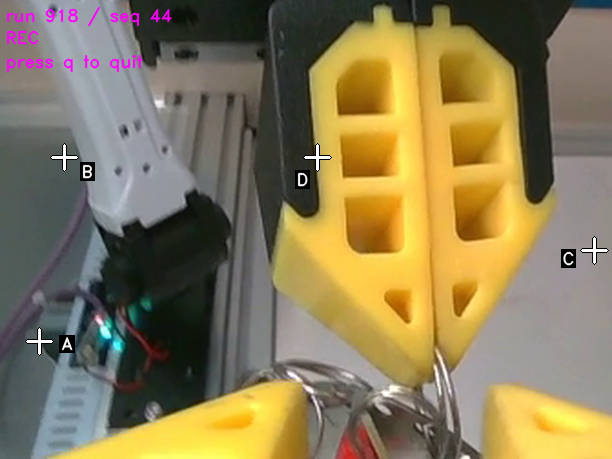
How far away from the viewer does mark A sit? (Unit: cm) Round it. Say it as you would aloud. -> sixty-two centimetres
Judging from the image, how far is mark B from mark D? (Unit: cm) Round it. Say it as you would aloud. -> seventy centimetres
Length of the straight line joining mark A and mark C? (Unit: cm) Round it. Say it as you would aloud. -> fifty-one centimetres
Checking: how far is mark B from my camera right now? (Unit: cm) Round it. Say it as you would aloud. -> seventy-seven centimetres
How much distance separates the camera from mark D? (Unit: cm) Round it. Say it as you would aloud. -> twelve centimetres
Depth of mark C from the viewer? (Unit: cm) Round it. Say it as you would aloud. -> sixty-nine centimetres
